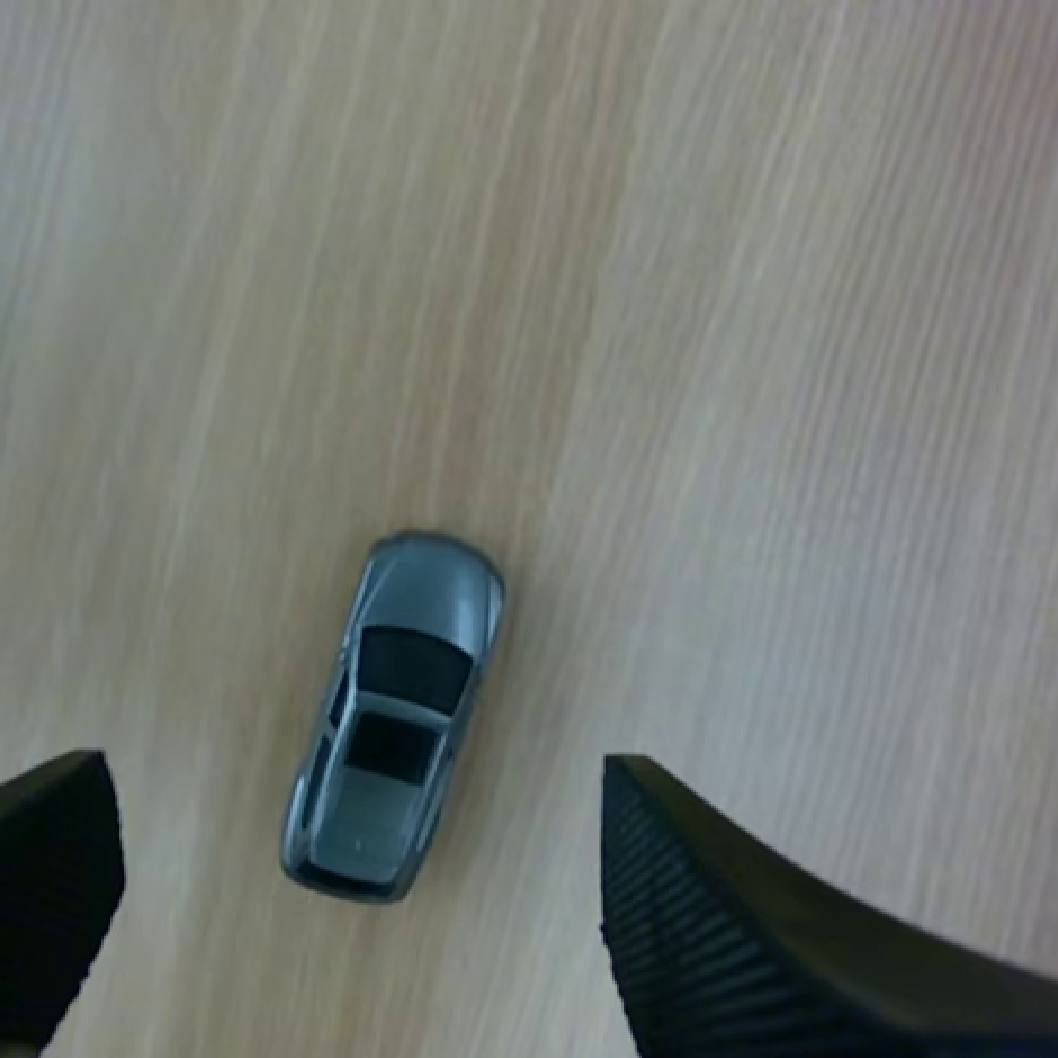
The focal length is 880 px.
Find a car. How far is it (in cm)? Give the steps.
Location: (370, 788)
Opposite edges: (337, 894), (450, 538)
Apparent size = √((450 − 337)² + (894 − 538)²) = 374 px
Physical size ≈ 6.6 cm
Distance = focal length × physical size / apparent size = 880 × 6.6 / 374 = 15.5 cm
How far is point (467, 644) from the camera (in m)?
0.156
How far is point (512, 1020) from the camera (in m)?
0.174
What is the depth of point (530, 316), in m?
0.168
